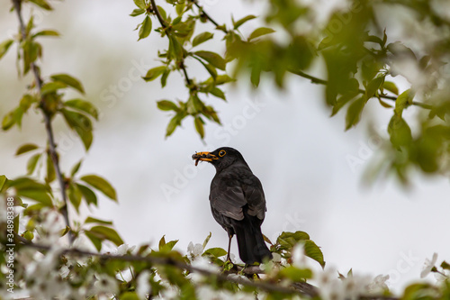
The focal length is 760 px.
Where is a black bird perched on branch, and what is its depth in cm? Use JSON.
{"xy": [238, 202], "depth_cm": 128.0}
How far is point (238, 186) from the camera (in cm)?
133.2
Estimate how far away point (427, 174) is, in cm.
68.1
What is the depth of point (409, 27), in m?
0.669
